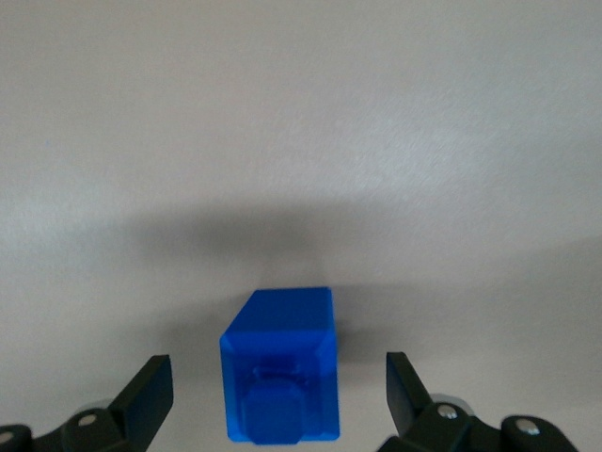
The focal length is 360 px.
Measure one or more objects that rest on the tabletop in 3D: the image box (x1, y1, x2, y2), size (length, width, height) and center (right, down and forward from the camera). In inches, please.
1. blue plastic block: [220, 287, 340, 444], [1.8, 1.7, 3.2], [-0.2, 2.3, 6.7] in

